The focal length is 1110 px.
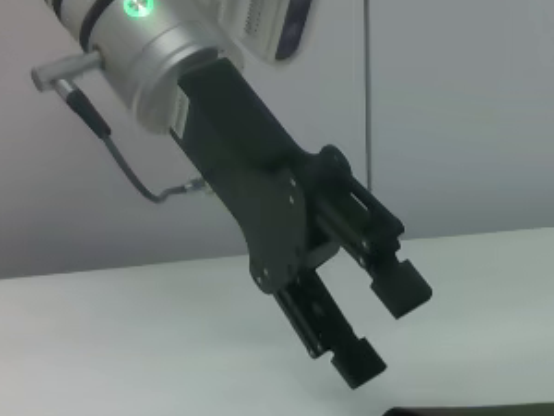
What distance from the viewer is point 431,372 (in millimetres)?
583

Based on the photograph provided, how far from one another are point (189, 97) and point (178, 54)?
20 mm

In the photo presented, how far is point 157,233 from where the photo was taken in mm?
875

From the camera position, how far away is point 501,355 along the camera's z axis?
0.601 meters

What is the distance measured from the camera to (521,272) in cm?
75.0

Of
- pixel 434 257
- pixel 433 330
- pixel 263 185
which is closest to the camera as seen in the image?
pixel 263 185

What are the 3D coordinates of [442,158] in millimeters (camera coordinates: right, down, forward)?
(134, -41, 904)

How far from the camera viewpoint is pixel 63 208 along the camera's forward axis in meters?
0.857

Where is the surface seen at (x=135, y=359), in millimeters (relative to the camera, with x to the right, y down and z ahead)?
(-77, 83, 621)

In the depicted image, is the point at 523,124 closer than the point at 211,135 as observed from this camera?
No

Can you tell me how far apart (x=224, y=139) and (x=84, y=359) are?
0.627 feet

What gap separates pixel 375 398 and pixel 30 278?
12.35 inches

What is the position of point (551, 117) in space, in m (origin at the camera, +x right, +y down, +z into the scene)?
(0.225, -0.075, 0.912)

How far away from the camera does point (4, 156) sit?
839 millimetres

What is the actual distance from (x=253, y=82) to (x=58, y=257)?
19.8 centimetres

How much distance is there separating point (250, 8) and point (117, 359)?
211mm

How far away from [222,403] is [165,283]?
0.214m

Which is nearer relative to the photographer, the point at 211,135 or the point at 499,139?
the point at 211,135

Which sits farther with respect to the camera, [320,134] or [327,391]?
[320,134]

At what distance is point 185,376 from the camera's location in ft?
1.946

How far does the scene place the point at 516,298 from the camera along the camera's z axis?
2.286 ft

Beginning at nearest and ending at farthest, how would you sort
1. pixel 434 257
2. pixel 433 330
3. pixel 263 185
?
pixel 263 185
pixel 433 330
pixel 434 257

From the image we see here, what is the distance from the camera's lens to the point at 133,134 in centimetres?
85.3
